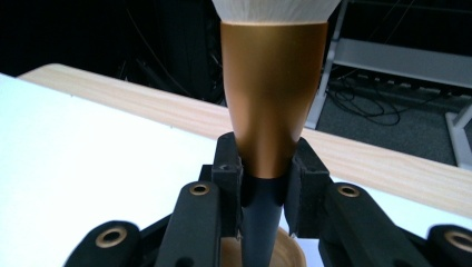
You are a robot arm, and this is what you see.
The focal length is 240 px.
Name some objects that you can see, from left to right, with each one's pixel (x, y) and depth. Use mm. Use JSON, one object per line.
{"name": "black cable", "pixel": [344, 98], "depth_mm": 1624}
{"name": "grey metal frame", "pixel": [438, 67], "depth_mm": 1278}

